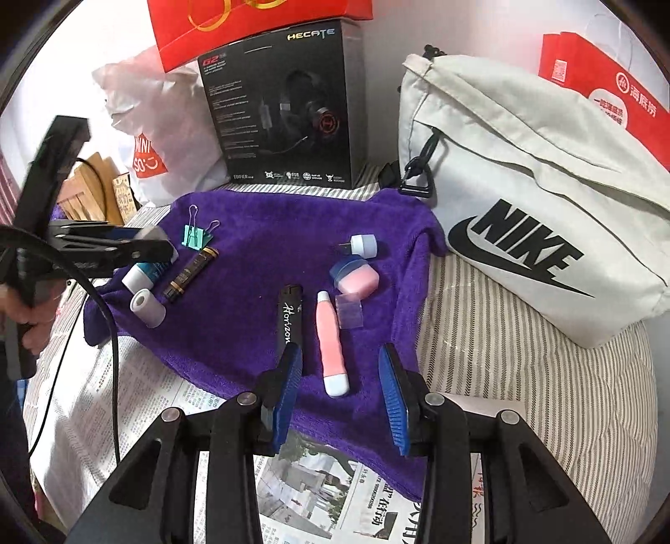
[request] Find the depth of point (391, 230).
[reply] Roughly 24.7cm
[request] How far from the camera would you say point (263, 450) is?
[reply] Roughly 6.1cm
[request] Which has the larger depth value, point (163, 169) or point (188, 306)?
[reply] Point (163, 169)
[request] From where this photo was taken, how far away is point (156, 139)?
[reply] Roughly 24.9cm
